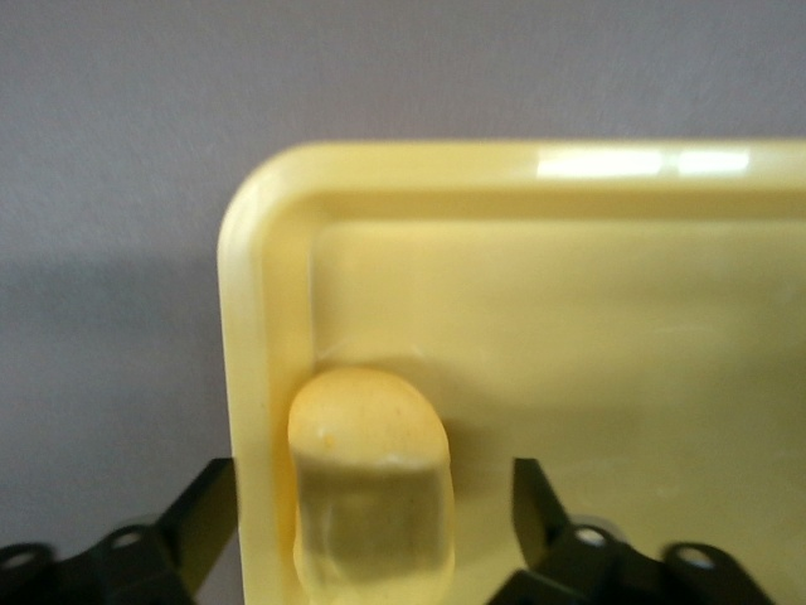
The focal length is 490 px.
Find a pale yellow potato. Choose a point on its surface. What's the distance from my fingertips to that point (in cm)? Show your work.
Where the fingertips would meet: pixel (376, 492), depth ≈ 16.4 cm
Pale yellow potato: pixel (373, 479), depth ≈ 16.9 cm
Forward = object depth - fingertip depth = 16.9 - 16.4 = 0.5 cm
Right of the fingertips ≈ -0.1 cm
Down from the fingertips ≈ -0.3 cm
Total distance = √(forward² + right² + down²) = √(0.5² + (-0.1)² + (-0.3)²) = 0.6 cm
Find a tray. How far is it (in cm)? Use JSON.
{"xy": [260, 303], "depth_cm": 17.9}
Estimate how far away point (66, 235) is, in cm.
19.1
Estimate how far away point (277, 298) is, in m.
0.18
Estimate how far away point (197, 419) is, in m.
0.20
